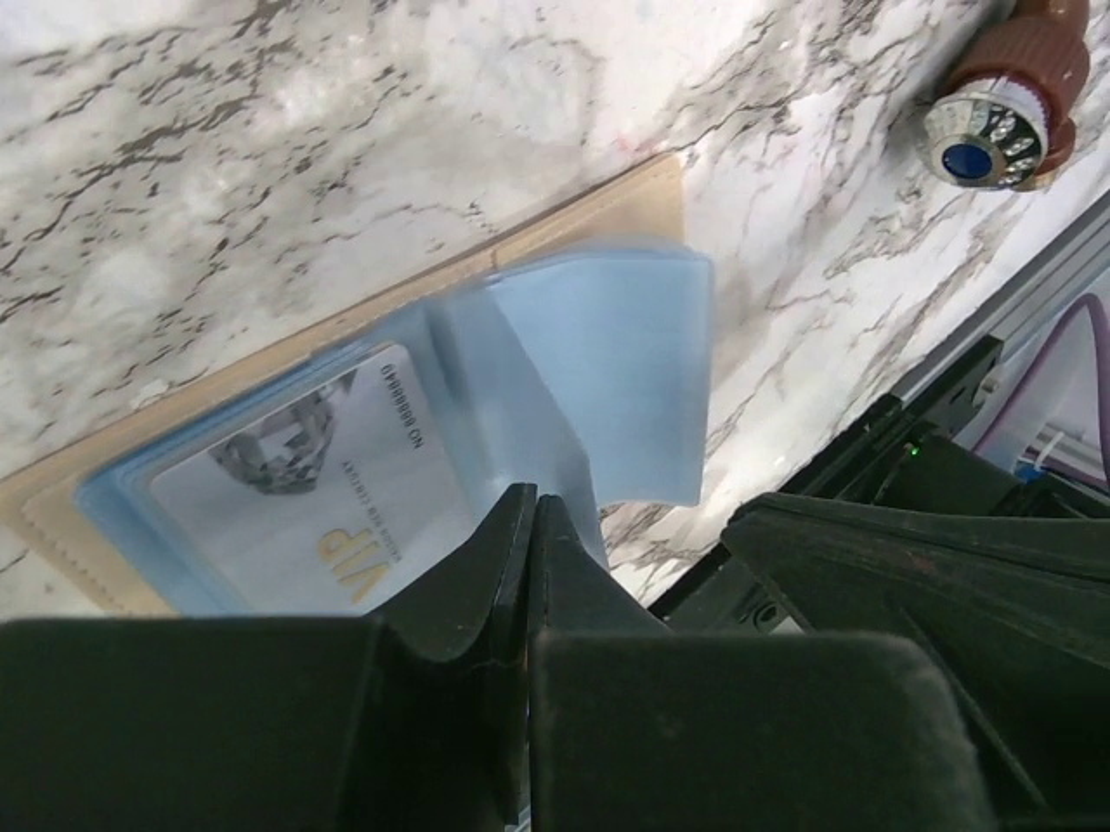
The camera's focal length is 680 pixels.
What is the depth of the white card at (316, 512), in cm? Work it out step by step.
Physical size ~ 5.5 cm
Edges: (215, 570), (441, 441)
Size in pixels = sqrt((441 - 215)**2 + (570 - 441)**2) = 260 px
Distance from the camera = focal length * physical size / size in pixels = 680 * 5.5 / 260 = 14.4 cm
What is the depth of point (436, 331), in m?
0.15
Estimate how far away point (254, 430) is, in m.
0.13
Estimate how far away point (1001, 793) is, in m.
0.14
